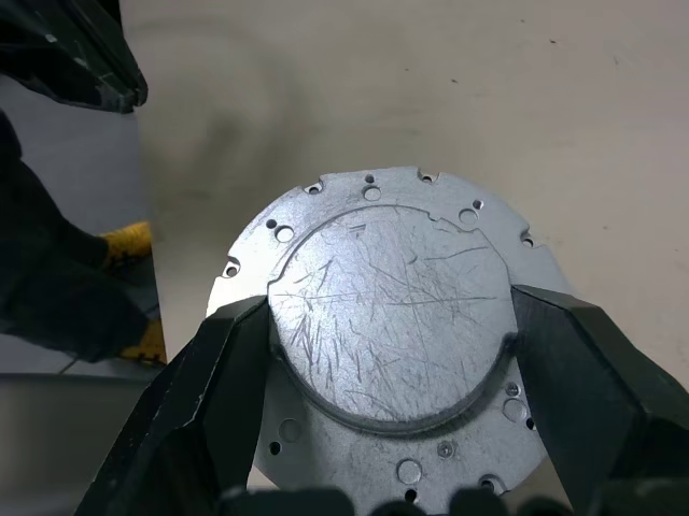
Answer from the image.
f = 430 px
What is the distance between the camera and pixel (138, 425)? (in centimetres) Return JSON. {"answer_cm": 6.0}
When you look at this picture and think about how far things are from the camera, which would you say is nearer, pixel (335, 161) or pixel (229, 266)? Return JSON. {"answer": "pixel (229, 266)"}
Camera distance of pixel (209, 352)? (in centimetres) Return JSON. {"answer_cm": 7.2}
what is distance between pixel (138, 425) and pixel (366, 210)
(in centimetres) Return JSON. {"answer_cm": 6.9}
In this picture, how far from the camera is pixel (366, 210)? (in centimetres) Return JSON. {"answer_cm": 10.7}
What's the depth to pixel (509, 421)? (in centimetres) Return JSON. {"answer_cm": 8.7}
